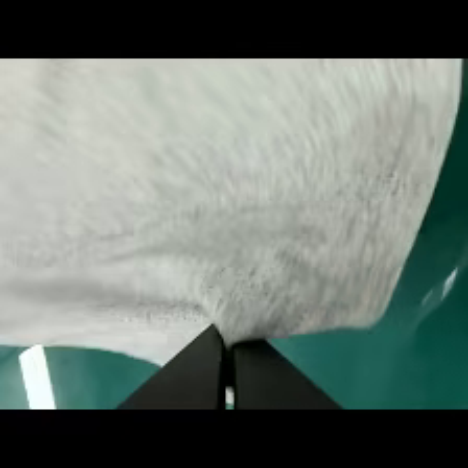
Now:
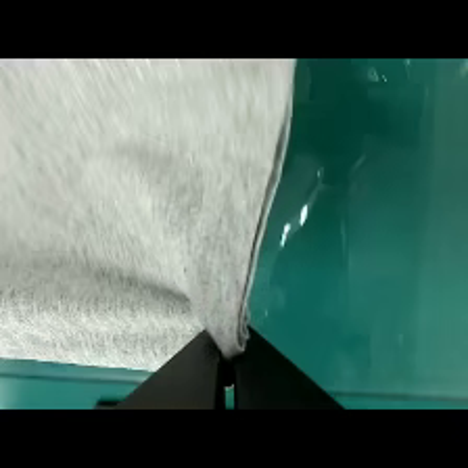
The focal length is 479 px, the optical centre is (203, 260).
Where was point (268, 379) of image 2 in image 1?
on the gripper
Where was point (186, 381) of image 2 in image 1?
on the gripper
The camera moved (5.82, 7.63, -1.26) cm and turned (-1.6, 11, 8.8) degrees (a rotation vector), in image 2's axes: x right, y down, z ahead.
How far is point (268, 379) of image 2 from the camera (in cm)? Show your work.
Same point in image 1: it moves with the camera, so can't triangulate
Depth by eye ≈ 12.0 cm
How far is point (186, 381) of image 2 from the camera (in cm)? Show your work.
Same point in image 1: it moves with the camera, so can't triangulate
Depth by eye ≈ 11.7 cm
